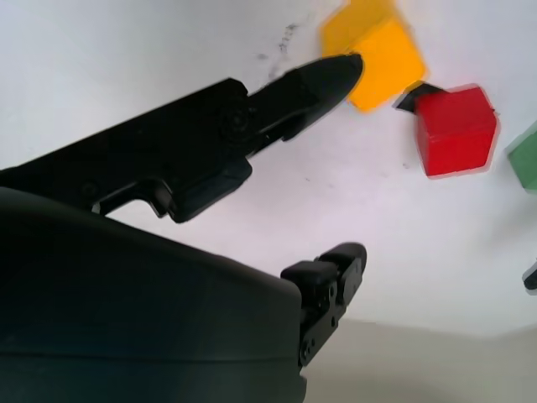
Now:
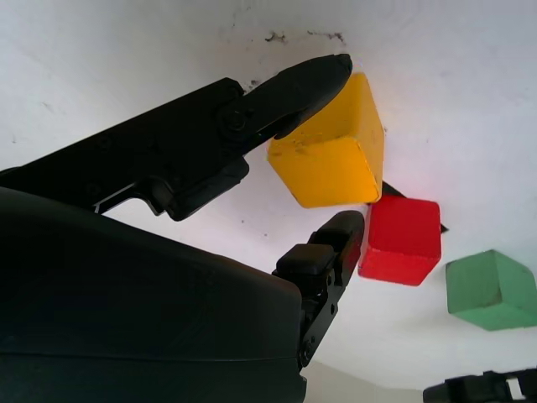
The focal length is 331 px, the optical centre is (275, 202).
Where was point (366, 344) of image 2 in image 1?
[452, 284]
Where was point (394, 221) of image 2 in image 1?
[444, 110]
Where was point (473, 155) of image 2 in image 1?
[499, 20]
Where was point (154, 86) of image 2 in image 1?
[209, 63]
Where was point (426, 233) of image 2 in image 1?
[477, 109]
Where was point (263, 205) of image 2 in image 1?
[320, 150]
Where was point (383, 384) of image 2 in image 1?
[482, 332]
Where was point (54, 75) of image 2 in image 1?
[128, 86]
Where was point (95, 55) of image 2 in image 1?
[158, 53]
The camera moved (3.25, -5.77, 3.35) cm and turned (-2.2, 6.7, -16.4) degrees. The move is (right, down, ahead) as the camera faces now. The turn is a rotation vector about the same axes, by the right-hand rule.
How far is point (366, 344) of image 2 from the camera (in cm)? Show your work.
In image 1: (452, 284)
Lens distortion: small
Corrected for the turn = (452, 284) rotated by (2.2, -6.7, 16.4) degrees = (378, 306)
Disparity in y = 306 - 344 = -38 px
Pixels from centre = 306 - 202 = 104 px
Depth = (focal length * move down - pixels from centre * move ahead) / disparity = (331 * (-5.77) - 104 * 3.35) / (-38) = (-1909.87 - 348.4) / (-38) = -2258.27 / (-38) = 59.4 cm
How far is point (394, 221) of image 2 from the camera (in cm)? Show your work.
In image 1: (444, 110)
Lens distortion: small
Corrected for the turn = (444, 110) rotated by (2.2, -6.7, 16.4) degrees = (419, 146)
Disparity in y = 146 - 221 = -75 px
Pixels from centre = 146 - 202 = -56 px
Depth = (focal length * move down - pixels from centre * move ahead) / disparity = (331 * (-5.77) - (-56) * 3.35) / (-75) = (-1909.87 - (-187.6)) / (-75) = -1722.27 / (-75) = 23.0 cm
